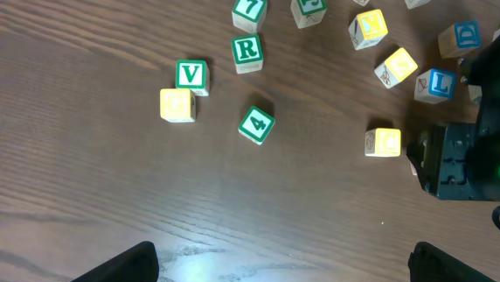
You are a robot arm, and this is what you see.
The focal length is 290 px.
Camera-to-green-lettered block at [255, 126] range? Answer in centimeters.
30.0
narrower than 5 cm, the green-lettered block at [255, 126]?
yes
